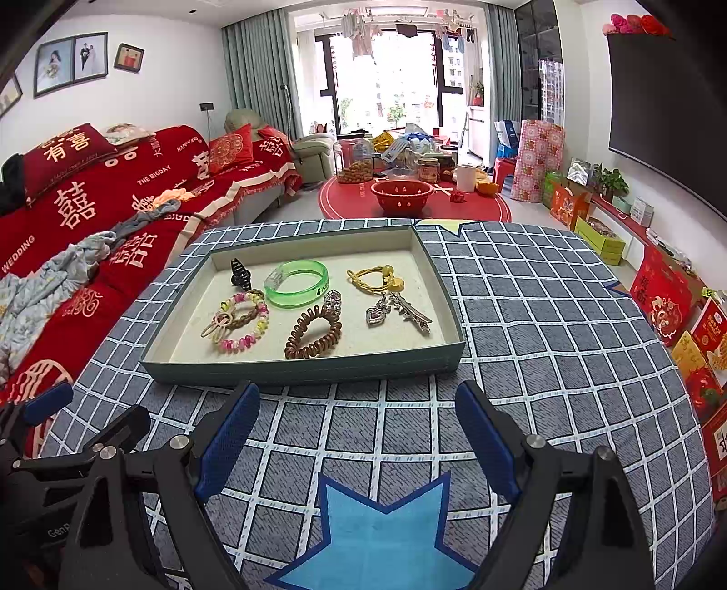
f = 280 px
- Give the depth of the shallow grey-green tray at column 300, row 372 relative to the camera. [centimetres] Number only.
= 20.7
- What's the distance to the silver hair clip at column 409, row 313 from the camera position in centimetres? Number only.
= 26.5
- hey which is further back, the point at column 415, row 507 or the point at column 540, row 175
= point at column 540, row 175
- The point at column 545, row 224 is it farther from camera than the point at column 181, row 484?
= yes
- So is the point at column 400, row 265 further from the camera than 60 centimetres, would you say?
= no
- Tell me if the point at column 225, row 175 is farther away than the point at column 152, row 211.
= yes
- Estimate, in the real 3D scene, the distance from the shallow grey-green tray at column 300, row 372 to the silver hair clip at column 409, row 313. [centimetres] Number only.
= 11.9
- How far off is the point at column 152, row 211 from the point at column 540, row 175 in centimetres? Number only.
= 282.3
